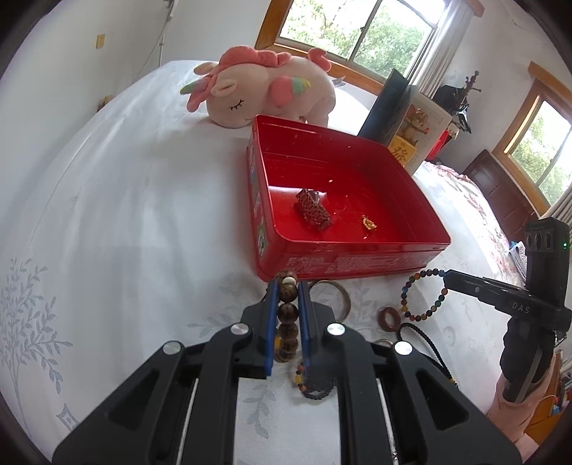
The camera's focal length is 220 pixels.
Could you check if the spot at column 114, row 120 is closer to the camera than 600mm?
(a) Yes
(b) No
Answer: (a)
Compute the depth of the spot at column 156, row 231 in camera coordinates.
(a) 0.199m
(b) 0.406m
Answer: (a)
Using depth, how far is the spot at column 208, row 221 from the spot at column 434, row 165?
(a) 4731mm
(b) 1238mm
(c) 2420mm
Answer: (c)
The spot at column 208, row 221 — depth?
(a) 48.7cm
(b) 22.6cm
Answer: (b)
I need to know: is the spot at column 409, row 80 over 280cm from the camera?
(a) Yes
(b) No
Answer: (b)
